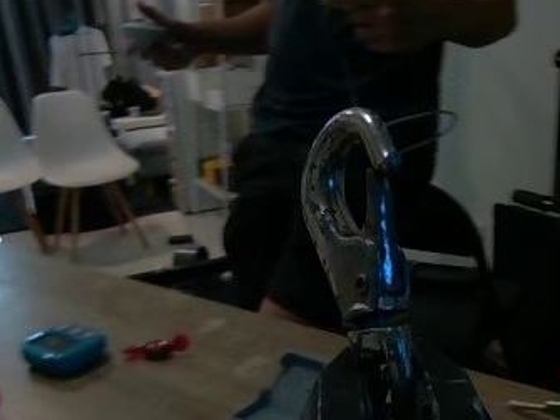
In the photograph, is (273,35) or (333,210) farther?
(273,35)

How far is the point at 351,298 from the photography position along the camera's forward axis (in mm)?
100

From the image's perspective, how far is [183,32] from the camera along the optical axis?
38.95 inches

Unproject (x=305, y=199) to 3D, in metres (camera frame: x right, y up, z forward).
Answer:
(0.005, 0.002, 0.116)

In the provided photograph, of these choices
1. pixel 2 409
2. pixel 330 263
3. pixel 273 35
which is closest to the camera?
pixel 330 263

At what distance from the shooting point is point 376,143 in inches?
4.01

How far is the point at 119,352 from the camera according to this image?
1.753ft

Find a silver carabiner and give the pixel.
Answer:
[358, 228]

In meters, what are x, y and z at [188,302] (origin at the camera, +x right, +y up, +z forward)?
(-0.084, -0.086, 0.620)

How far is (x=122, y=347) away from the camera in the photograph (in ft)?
1.783

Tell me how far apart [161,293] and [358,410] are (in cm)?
58.1

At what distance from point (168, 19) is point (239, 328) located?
1.882 ft

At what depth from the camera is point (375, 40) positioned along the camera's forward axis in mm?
791

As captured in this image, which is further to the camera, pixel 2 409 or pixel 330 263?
pixel 2 409

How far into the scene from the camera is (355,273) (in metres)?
0.100

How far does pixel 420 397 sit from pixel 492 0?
864 millimetres

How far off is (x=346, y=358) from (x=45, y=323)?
1.802 feet

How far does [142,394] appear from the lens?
47.2cm
